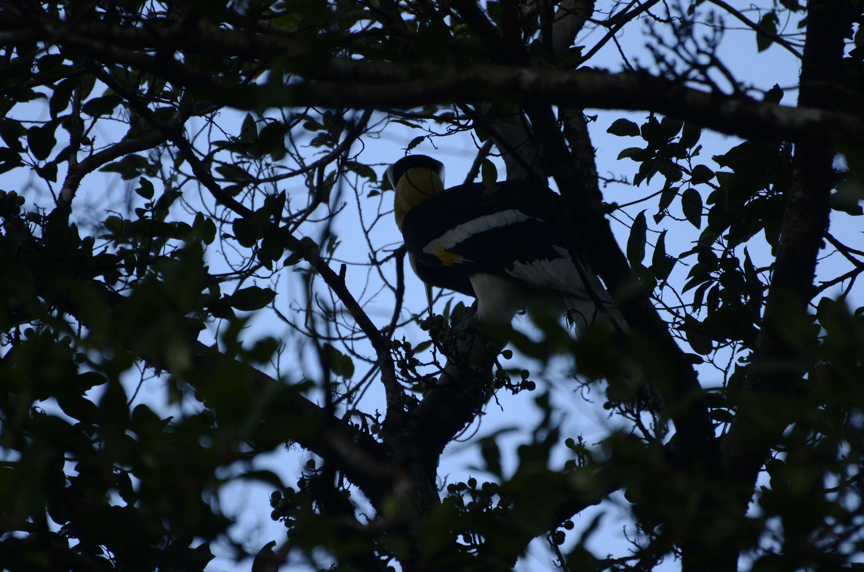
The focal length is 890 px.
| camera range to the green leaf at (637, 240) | 1.94 metres |
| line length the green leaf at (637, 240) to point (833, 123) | 0.66 metres |
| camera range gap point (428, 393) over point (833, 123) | 0.83 metres |
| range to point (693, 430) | 1.56 metres |
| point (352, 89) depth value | 1.34 metres |
